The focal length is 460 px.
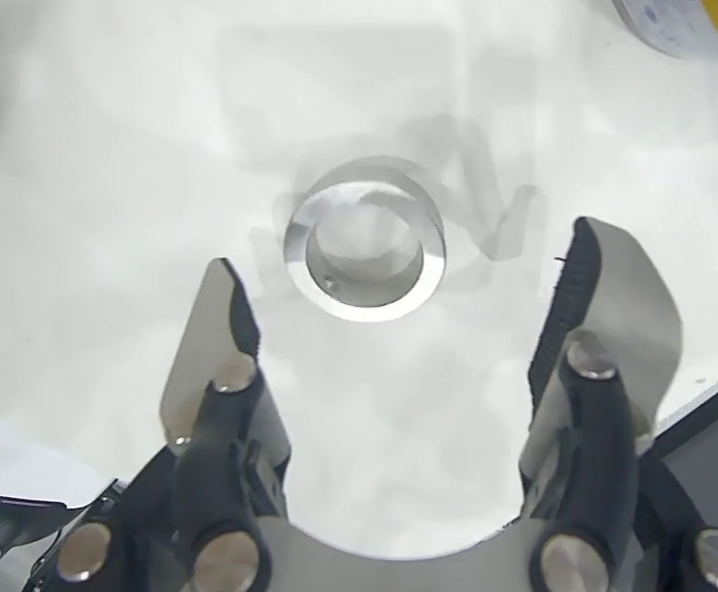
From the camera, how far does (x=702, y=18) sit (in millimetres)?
76

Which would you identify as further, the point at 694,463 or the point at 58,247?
the point at 694,463

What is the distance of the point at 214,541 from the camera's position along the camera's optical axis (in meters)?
0.066

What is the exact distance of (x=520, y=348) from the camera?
171 millimetres

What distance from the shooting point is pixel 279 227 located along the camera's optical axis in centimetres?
15.3

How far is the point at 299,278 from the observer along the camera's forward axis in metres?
0.146

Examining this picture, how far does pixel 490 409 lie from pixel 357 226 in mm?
97

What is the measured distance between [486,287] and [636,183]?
0.196 feet

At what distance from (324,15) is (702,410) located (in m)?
0.542

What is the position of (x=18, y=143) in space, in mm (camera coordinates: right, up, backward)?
(-104, 47, -146)

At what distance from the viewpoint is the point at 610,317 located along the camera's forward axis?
87 mm

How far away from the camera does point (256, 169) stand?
14.3 centimetres

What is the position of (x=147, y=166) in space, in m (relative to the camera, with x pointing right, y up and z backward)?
(-0.065, 0.040, -0.146)

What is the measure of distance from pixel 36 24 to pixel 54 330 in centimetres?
10.8

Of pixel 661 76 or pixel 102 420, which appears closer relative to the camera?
pixel 661 76

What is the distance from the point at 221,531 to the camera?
6.8 cm

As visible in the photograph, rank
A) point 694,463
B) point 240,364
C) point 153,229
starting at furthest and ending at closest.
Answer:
point 694,463 > point 153,229 > point 240,364

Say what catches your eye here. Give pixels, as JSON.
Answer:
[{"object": "metal ring", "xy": [366, 237]}]
